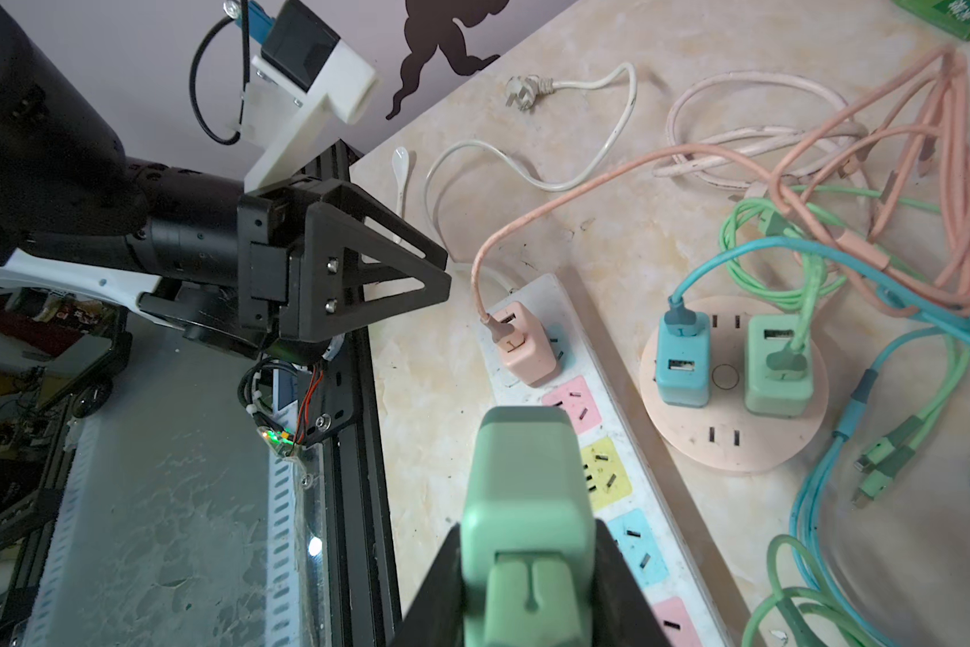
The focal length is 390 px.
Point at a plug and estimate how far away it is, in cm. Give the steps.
Pixel: (521, 341)
Edge pixels: (506, 306), (539, 383)
Size in the image = sqrt((539 - 506)^2 + (383 - 306)^2) = 84 px
True size: about 5.3 cm
Distance = focal length * true size / size in the image = 390 * 5.3 / 84 = 24.6 cm
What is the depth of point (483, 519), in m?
0.069
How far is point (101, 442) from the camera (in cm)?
52.7
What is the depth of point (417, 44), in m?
0.521
